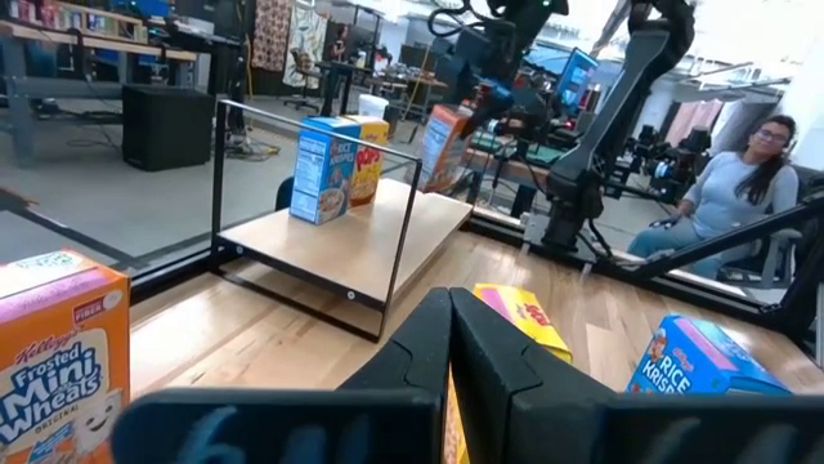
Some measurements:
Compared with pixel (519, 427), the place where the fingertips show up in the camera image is higher.
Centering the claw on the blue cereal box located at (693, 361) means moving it 16.8 cm to the right and 11.1 cm down.
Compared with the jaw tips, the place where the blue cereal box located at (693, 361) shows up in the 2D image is lower.
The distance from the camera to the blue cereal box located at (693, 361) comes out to 26.6 cm.
